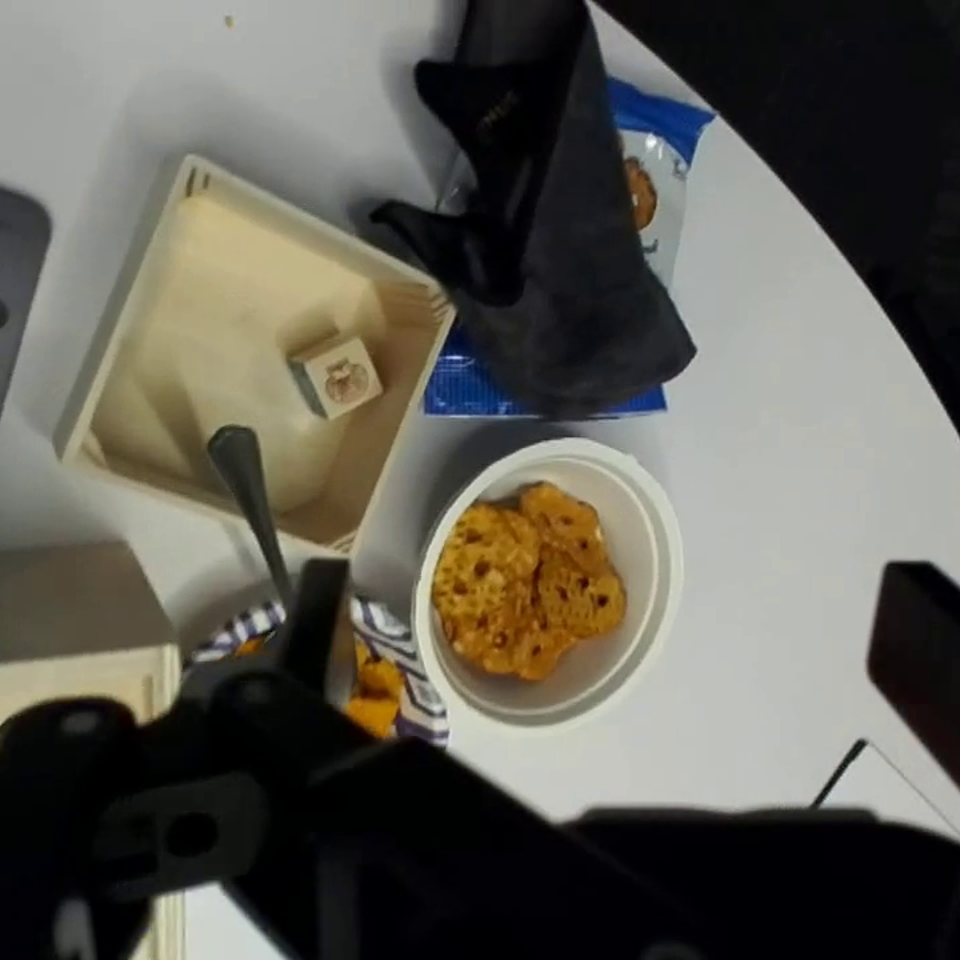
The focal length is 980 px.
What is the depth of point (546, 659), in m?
0.520
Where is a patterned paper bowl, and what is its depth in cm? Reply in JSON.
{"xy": [384, 635], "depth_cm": 48.0}
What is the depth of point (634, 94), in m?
0.483
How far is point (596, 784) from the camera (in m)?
0.592
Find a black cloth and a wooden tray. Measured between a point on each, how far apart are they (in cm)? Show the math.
Black cloth: at (568, 315), depth ≈ 46.1 cm
Wooden tray: at (260, 282), depth ≈ 45.6 cm
Difference across the image ≈ 14.5 cm
Depth difference = 46.1 − 45.6 = 0.5 cm
Total distance = √(difference across the image² + depth difference²) = √(14.5² + 0.5²) = 14.5 cm
